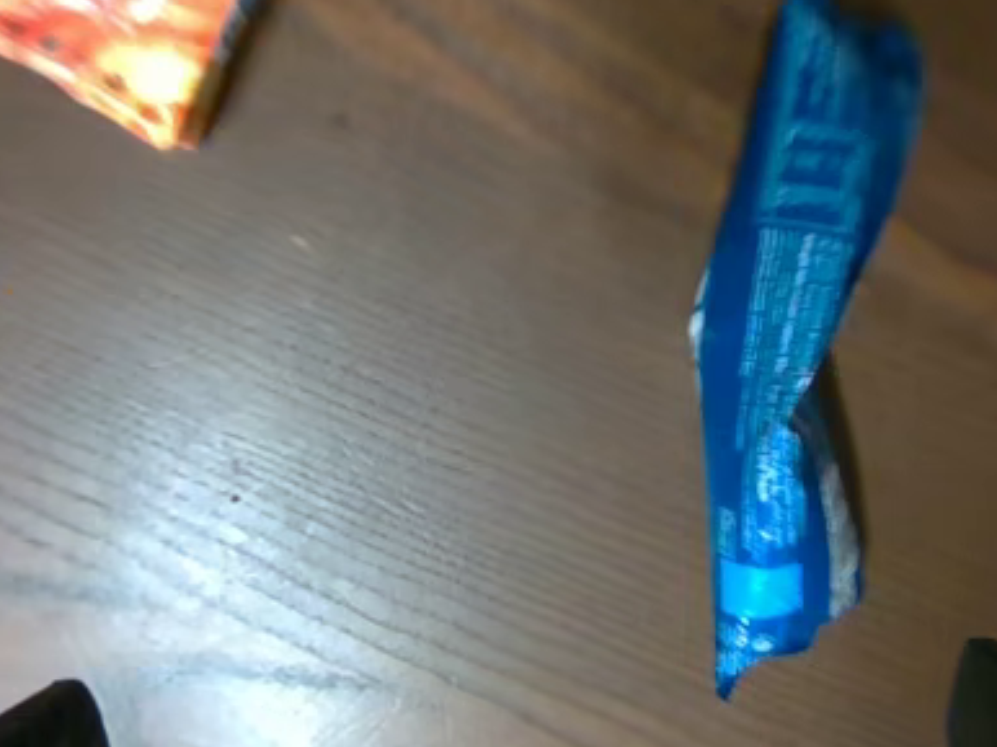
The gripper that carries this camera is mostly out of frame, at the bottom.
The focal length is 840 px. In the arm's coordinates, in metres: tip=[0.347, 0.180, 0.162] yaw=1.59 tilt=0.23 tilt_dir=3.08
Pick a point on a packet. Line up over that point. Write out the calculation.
Packet: pixel (838, 96)
Where the gripper would land: (493, 431)
Offset right in the image ~ 0.081 m
Offset up in the image ~ 0.090 m
Image right, in the arm's axes = (cos(yaw), sin(yaw)) = (cos(1.59), sin(1.59)) = (-0.019, 1.000)
Image up, in the arm's axes = (-sin(yaw), cos(yaw)) = (-1.000, -0.019)
Move = offset right * image right + offset up * image up = 0.081 * (-0.019, 1.000) + 0.090 * (-1.000, -0.019) = (-0.092, 0.079) m
Target = tip + move = (0.347, 0.180) + (-0.092, 0.079) = (0.255, 0.259) m
Length of the move = sqrt((-0.092)**2 + 0.079**2) = 0.121 m
Lined up before the move (within 0.02 m)? 0.121 >= 0.02, so no
